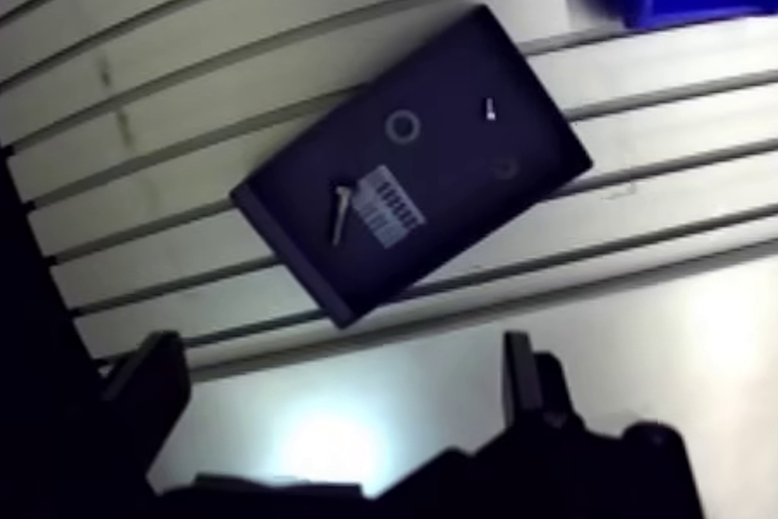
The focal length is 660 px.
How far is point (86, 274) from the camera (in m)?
0.48
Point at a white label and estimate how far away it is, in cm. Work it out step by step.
Pixel: (387, 210)
Endpoints: (362, 177), (406, 235)
Size in pixels = √((406 - 362)² + (235 - 177)²) = 73 px
Real size ≈ 5.0 cm
Depth = focal length × real size / size in pixels = 660 × 5.0 / 73 = 45.2 cm
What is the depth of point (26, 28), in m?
0.40
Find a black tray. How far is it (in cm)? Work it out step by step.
Pixel: (450, 146)
Endpoints: (285, 262), (538, 83)
Size in pixels = √((538 - 285)² + (262 - 83)²) = 310 px
Real size ≈ 20.6 cm
Depth = focal length × real size / size in pixels = 660 × 20.6 / 310 = 43.9 cm
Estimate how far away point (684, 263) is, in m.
0.47
